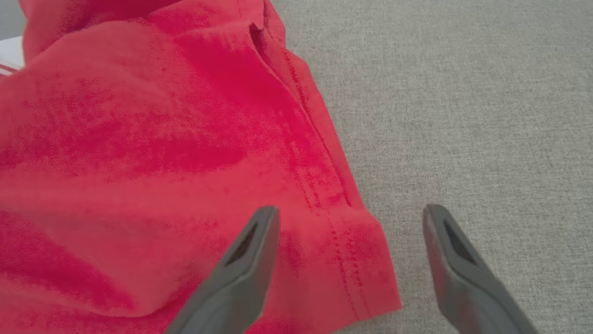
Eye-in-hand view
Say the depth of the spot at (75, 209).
Looks like 146 mm.
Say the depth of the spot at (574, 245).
Looks like 133 mm.
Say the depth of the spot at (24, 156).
Looks like 155 mm.
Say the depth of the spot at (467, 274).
Looks like 74 mm.
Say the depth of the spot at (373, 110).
Looks like 192 mm.
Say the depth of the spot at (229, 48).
Looks like 191 mm.
